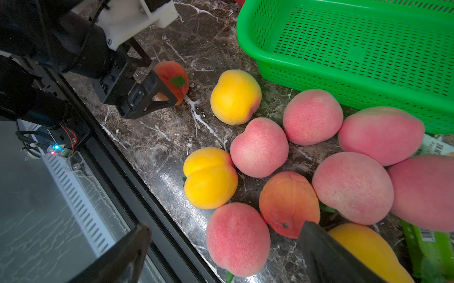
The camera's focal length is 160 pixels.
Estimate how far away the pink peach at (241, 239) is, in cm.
19.2
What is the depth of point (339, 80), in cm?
18.5
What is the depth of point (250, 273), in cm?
18.1
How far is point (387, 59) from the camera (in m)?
0.273
